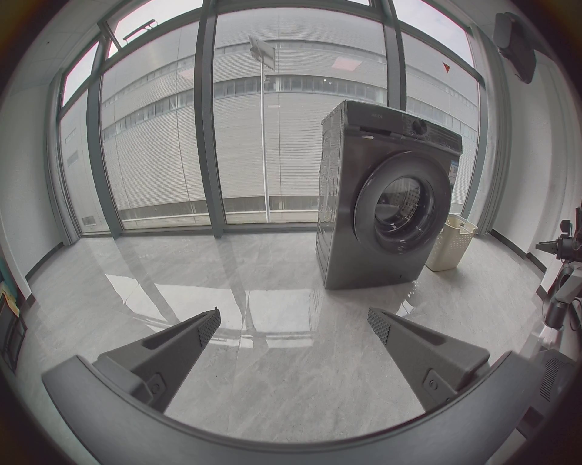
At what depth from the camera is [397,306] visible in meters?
0.67

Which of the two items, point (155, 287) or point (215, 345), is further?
point (155, 287)

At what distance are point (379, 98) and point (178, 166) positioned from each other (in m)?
1.77

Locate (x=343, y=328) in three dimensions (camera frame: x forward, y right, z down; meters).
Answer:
(0.596, 0.221, 0.417)

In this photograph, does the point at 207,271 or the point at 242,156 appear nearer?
the point at 207,271

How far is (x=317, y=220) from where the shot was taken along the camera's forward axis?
1428 mm

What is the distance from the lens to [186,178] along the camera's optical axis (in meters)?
1.17

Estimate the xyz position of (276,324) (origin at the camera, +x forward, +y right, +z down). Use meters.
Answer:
(0.626, -0.068, 0.402)

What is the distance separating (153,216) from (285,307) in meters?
1.63

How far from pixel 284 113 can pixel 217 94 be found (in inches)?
21.72

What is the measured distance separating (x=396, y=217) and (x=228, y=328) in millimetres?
905

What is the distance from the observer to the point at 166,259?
0.99m

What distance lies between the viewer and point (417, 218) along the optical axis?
24.69 inches

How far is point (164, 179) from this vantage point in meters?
1.15

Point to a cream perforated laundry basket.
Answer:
(450, 241)

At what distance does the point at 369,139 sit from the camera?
44.5 centimetres

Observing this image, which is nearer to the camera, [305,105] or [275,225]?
[305,105]

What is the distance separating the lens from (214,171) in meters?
1.13
